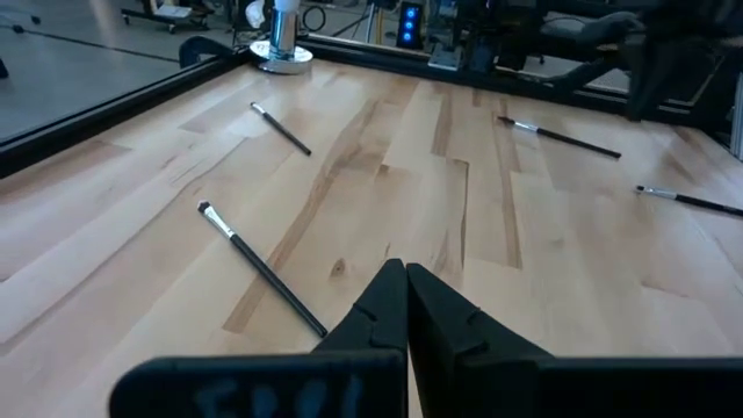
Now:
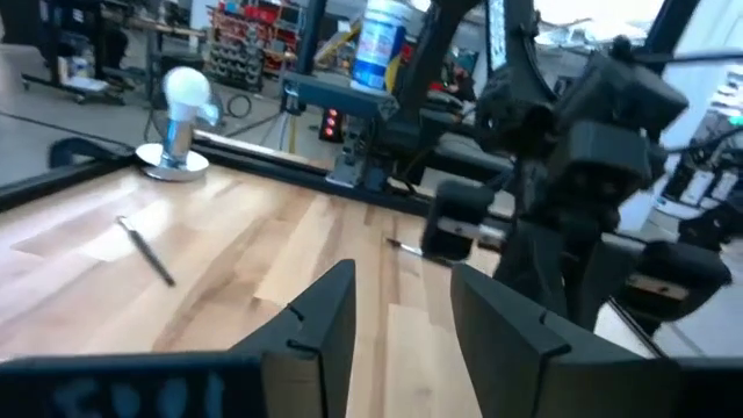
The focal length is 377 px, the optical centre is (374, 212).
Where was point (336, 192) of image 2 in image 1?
[438, 77]
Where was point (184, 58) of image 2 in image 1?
out of view
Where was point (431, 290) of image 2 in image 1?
[551, 162]
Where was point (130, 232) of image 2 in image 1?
[263, 115]
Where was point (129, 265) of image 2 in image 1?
[269, 140]
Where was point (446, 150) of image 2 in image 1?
[554, 28]
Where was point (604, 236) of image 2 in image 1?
out of view
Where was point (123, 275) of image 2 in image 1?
[268, 147]
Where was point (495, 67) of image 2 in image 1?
out of view
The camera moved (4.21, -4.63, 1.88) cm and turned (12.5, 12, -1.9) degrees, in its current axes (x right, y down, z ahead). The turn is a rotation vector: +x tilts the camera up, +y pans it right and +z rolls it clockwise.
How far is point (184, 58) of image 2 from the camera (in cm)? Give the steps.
Match in image 1: out of view, so can't triangulate
Estimated depth ≈ 377.5 cm
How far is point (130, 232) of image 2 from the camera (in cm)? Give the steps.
Match in image 1: (263, 115)
Lens distortion: small
Corrected for the turn = (263, 115) rotated by (-12.5, -12, 1.9) degrees = (178, 190)
Parallax in x = 178 − 130 = 48 px
Pixels from centre = 178 − 374 = -196 px
Depth = (focal length × move right − pixels from centre × move ahead) ÷ parallax = (377 × 4.21 − (-196) × 1.88) ÷ 48 = (1587.17 − (-368.48)) ÷ 48 = 1955.65 ÷ 48 = 40.7 cm
